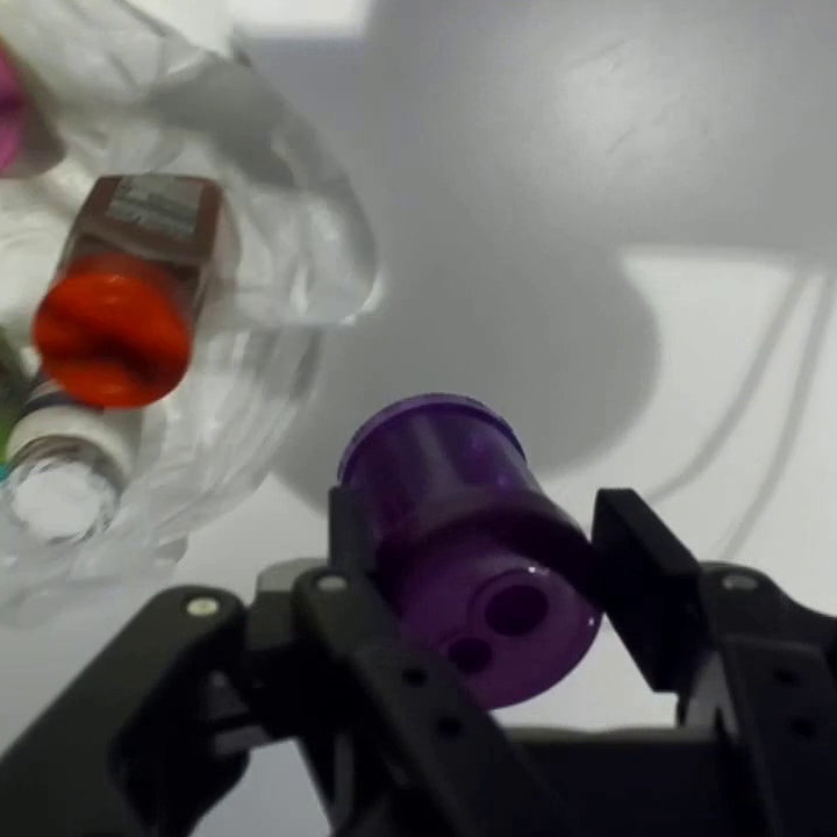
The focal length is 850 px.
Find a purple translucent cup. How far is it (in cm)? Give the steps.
Pixel: (438, 466)
Edges: (377, 414), (562, 679)
Size in the image = sqrt((562 - 377)**2 + (679 - 414)**2) = 323 px
Actual size ~ 6.7 cm
Distance = focal length * actual size / size in the image = 850 * 6.7 / 323 = 17.6 cm
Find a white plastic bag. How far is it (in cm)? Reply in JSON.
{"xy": [235, 117], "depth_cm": 26.8}
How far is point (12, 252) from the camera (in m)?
0.327
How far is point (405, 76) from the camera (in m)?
0.303
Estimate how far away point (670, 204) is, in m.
0.337
